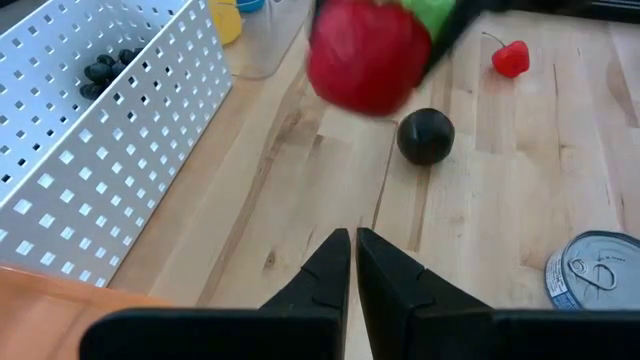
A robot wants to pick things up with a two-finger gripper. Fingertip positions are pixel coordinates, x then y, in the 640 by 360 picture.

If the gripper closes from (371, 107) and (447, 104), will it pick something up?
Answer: No

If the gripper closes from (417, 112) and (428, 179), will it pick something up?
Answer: Yes

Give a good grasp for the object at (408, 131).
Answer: [[387, 132], [460, 155]]

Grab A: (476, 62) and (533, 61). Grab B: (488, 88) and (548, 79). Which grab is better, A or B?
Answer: A

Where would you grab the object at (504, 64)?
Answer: [[482, 57], [533, 75]]

